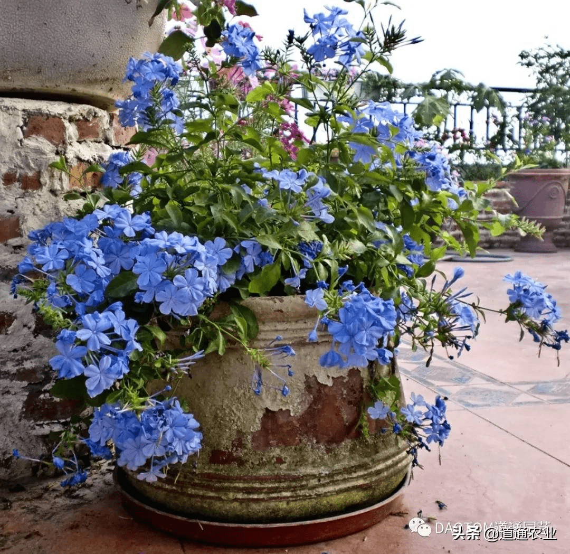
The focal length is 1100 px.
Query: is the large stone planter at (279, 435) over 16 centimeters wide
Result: yes
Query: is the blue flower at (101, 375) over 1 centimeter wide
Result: yes
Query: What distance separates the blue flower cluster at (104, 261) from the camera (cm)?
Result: 104.5 centimeters
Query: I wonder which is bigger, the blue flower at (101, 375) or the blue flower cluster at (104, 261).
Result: the blue flower cluster
